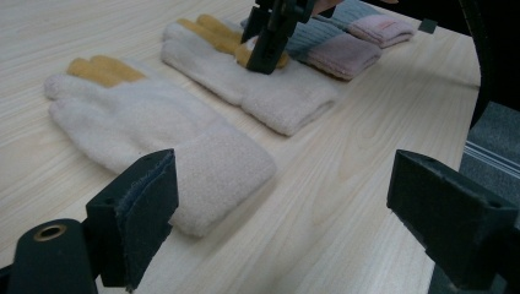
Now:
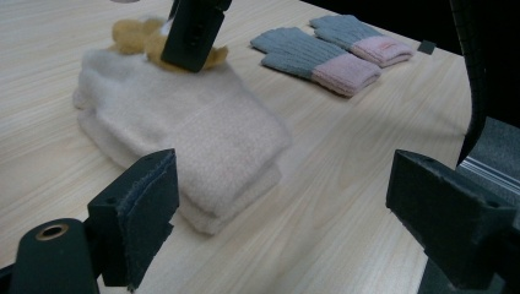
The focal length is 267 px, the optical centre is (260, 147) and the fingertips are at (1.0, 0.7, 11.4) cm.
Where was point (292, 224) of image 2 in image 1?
[290, 221]
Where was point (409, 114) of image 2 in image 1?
[412, 97]
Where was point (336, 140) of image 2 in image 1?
[335, 127]
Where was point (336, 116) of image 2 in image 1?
[335, 101]
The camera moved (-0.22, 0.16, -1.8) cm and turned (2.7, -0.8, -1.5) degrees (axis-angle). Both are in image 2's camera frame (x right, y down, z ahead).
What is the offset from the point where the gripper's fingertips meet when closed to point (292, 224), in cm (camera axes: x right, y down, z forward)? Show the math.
Same point in image 1: (290, 221)
Lens distortion: small
Without the rotation = (290, 221) rotated by (-2.7, 0.8, 1.5) degrees = (292, 236)
Shift in y = 236 - 224 = 12 px
Pixels from centre = 236 - 147 = 89 px
Depth = (focal length × move down - pixels from centre × move ahead) / shift = (267 × 0.16 - 89 × (-1.8)) / 12 = (42.72 - (-160.2)) / 12 = 202.92 / 12 = 16.9 cm
Right of the camera = (x - centre x) × depth / focal length = (292 - 260) × 16.9 / 267 = 2.0 cm
Down from the camera = (y - centre y) × depth / focal length = (224 - 147) × 16.9 / 267 = 4.9 cm
From the fingertips = (right, down, depth) - fingertips = (2.0, 4.9, 16.9) - (1.0, 0.7, 11.4) = (1.0, 4.2, 5.5) cm
Between the fingers? no
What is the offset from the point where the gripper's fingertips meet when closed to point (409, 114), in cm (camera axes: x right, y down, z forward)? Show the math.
Same point in image 1: (412, 97)
Lens distortion: small
Without the rotation = (412, 97) rotated by (-2.7, 0.8, 1.5) degrees = (417, 114)
Shift in x = 417 - 409 = 8 px, too small to triangulate
Estimated depth ≈ 28.0 cm
Right of the camera = (x - centre x) × depth / focal length = (409 - 260) × 28.0 / 267 = 15.6 cm
Down from the camera = (y - centre y) × depth / focal length = (114 - 147) × 28.0 / 267 = -3.5 cm
From the fingertips = (right, down, depth) - fingertips = (15.6, -3.5, 28.0) - (1.0, 0.7, 11.4) = (14.6, -4.2, 16.6) cm
Between the fingers? no
